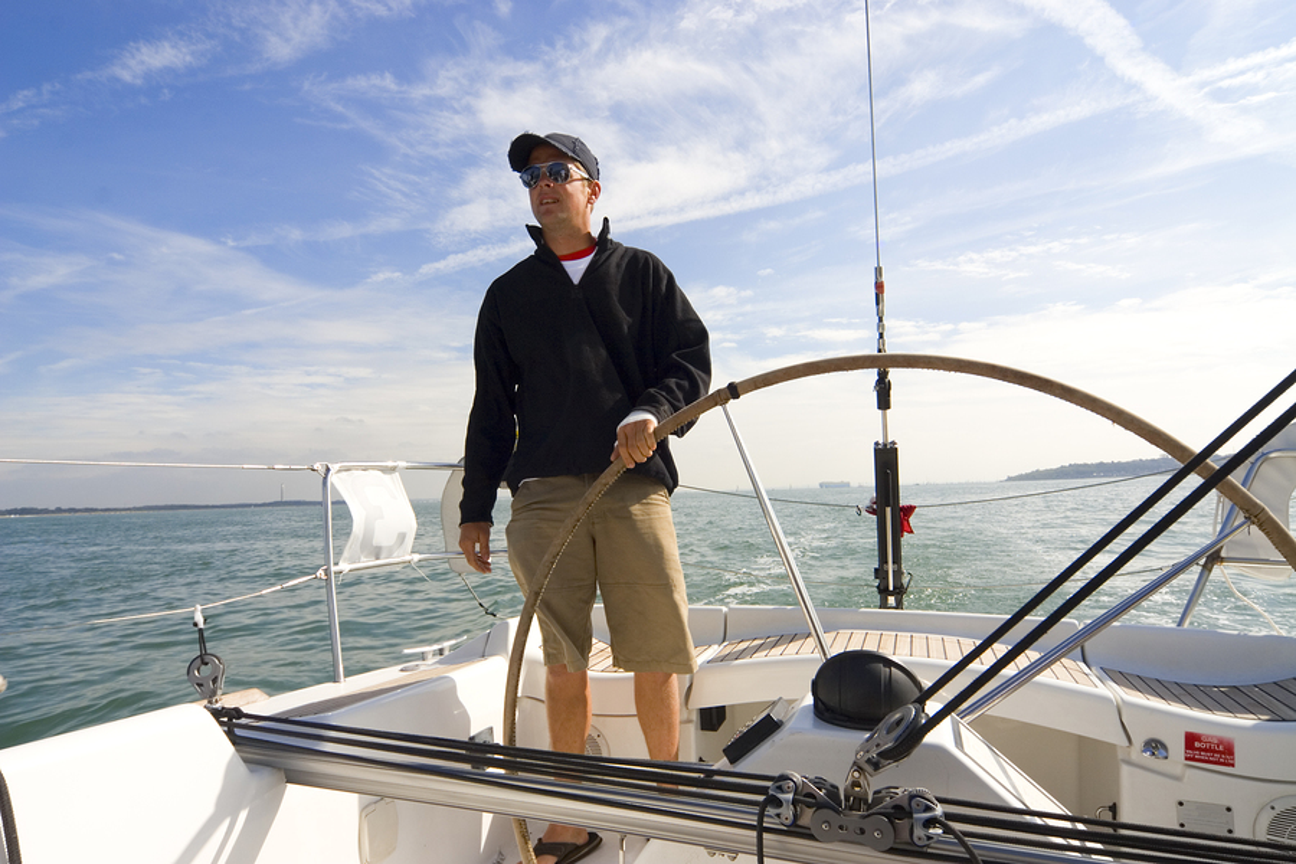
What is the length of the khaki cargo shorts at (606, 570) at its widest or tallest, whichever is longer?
It comes to about 0.56 meters.
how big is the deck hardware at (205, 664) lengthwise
About 0.20 meters, I think.
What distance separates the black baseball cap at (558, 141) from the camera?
2.23 meters.
